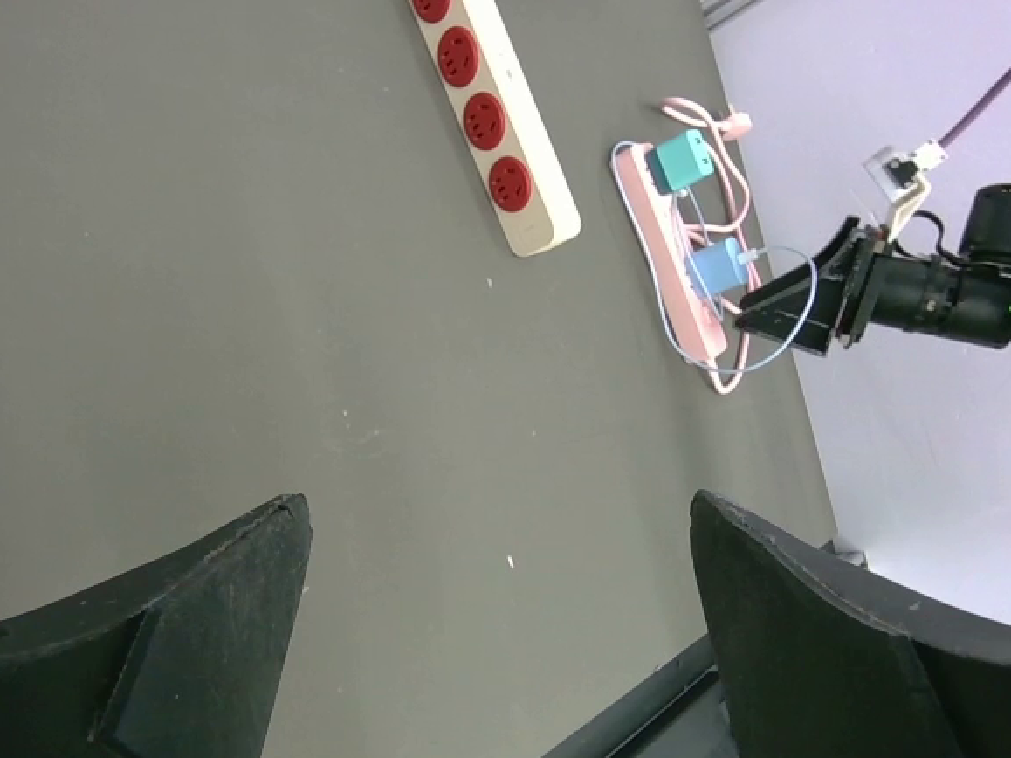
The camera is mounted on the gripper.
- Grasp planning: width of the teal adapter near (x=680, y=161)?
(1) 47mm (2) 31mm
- 1
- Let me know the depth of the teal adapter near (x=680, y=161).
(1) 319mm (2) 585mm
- 2
